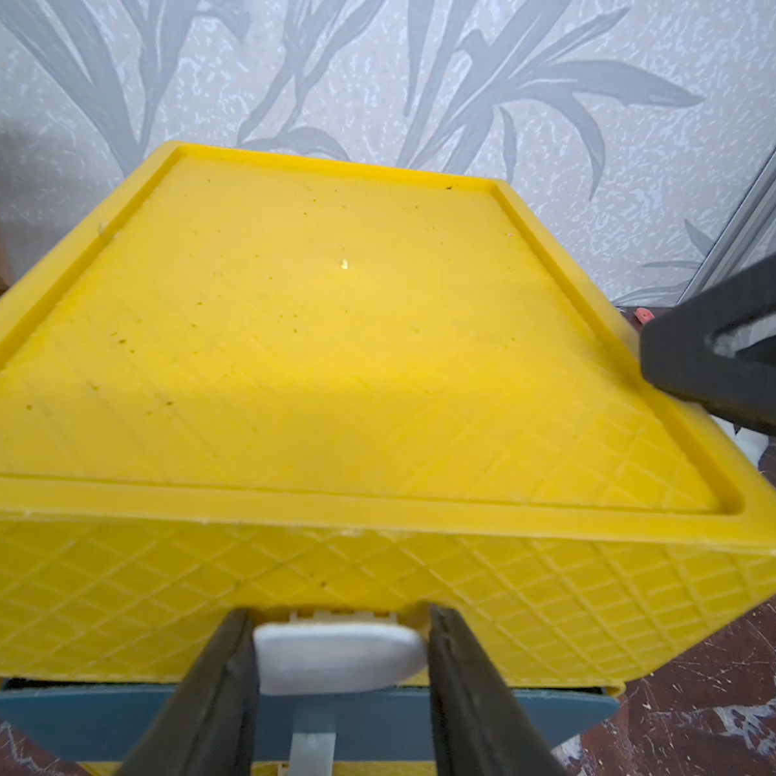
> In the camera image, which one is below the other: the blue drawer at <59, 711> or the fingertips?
the blue drawer at <59, 711>
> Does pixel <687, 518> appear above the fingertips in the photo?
yes
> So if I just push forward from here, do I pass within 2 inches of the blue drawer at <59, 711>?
no
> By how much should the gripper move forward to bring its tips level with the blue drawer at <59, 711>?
roughly 0.3 inches
